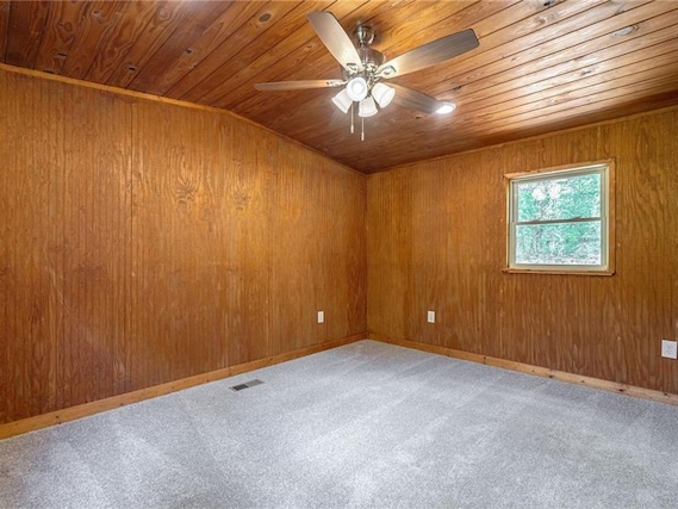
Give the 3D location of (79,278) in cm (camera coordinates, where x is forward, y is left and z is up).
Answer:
(240, 176, -16)

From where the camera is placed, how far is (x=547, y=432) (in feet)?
7.41

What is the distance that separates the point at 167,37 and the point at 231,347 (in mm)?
2402

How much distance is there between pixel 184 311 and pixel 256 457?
4.73ft

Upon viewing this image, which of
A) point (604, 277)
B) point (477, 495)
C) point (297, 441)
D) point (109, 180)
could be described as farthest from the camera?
point (604, 277)

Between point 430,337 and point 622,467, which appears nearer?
point 622,467

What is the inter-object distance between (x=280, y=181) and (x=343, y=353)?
6.50 feet

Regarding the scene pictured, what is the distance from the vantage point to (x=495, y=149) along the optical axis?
3.64 m

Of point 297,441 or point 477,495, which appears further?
point 297,441

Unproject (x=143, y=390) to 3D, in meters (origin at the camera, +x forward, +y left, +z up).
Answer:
(2.68, 1.47, -1.02)

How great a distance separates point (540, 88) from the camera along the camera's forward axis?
2.51m

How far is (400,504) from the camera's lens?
1.58 metres

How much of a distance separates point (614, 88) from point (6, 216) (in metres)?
3.99

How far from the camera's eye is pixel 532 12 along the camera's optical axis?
69.4 inches

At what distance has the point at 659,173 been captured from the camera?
2.80 meters

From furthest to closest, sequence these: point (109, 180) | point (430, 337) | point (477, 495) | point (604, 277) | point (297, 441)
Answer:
1. point (430, 337)
2. point (604, 277)
3. point (109, 180)
4. point (297, 441)
5. point (477, 495)

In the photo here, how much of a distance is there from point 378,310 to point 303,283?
1213mm

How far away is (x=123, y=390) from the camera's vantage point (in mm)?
2583

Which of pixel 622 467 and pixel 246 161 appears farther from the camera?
pixel 246 161

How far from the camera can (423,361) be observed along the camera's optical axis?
147 inches

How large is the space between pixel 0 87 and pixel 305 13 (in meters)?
1.90

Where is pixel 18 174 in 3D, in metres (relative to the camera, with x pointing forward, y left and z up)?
(2.17, 1.98, 0.49)

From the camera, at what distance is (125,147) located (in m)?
2.61
